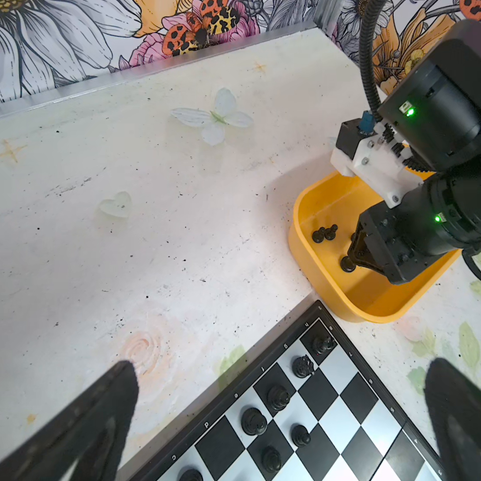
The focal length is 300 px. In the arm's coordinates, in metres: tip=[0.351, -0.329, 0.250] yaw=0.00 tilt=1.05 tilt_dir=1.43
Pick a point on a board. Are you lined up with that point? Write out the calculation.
Board: pixel (366, 445)
Where the gripper would land if it went straight down: (223, 401)
Gap right in the image ~ 0.140 m
Gap up in the image ~ -0.034 m
Image right, in the arm's axes = (cos(yaw), sin(yaw)) = (cos(0.00), sin(0.00)) = (1.000, 0.000)
Image up, in the arm's axes = (-sin(yaw), cos(yaw)) = (0.000, 1.000)
Move = gap right * image right + gap up * image up = 0.140 * (1.000, 0.000) + (-0.034) * (0.000, 1.000) = (0.140, -0.034) m
Goal = tip + move = (0.351, -0.329) + (0.140, -0.034) = (0.491, -0.363) m
Length of the move = sqrt(0.140**2 + (-0.034)**2) = 0.144 m
Lined up (within 0.02 m)? 0.144 >= 0.02, so no
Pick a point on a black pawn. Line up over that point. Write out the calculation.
Black pawn: pixel (254, 423)
Where the gripper would land if it went straight down: (223, 401)
Gap right in the image ~ 0.028 m
Gap up in the image ~ -0.016 m
Image right, in the arm's axes = (cos(yaw), sin(yaw)) = (cos(0.00), sin(0.00)) = (1.000, 0.000)
Image up, in the arm's axes = (-sin(yaw), cos(yaw)) = (0.000, 1.000)
Move = gap right * image right + gap up * image up = 0.028 * (1.000, 0.000) + (-0.016) * (0.000, 1.000) = (0.028, -0.016) m
Goal = tip + move = (0.351, -0.329) + (0.028, -0.016) = (0.379, -0.345) m
Length of the move = sqrt(0.028**2 + (-0.016)**2) = 0.032 m
Lined up before the move (within 0.02 m)? 0.032 >= 0.02, so no
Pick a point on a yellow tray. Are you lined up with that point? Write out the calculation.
Yellow tray: pixel (360, 294)
Where the gripper would land if it went straight down: (223, 401)
Gap right in the image ~ 0.159 m
Gap up in the image ~ 0.107 m
Image right, in the arm's axes = (cos(yaw), sin(yaw)) = (cos(0.00), sin(0.00)) = (1.000, 0.000)
Image up, in the arm's axes = (-sin(yaw), cos(yaw)) = (0.000, 1.000)
Move = gap right * image right + gap up * image up = 0.159 * (1.000, 0.000) + 0.107 * (0.000, 1.000) = (0.159, 0.107) m
Goal = tip + move = (0.351, -0.329) + (0.159, 0.107) = (0.510, -0.222) m
Length of the move = sqrt(0.159**2 + 0.107**2) = 0.192 m
Lined up (within 0.02 m)? 0.192 >= 0.02, so no
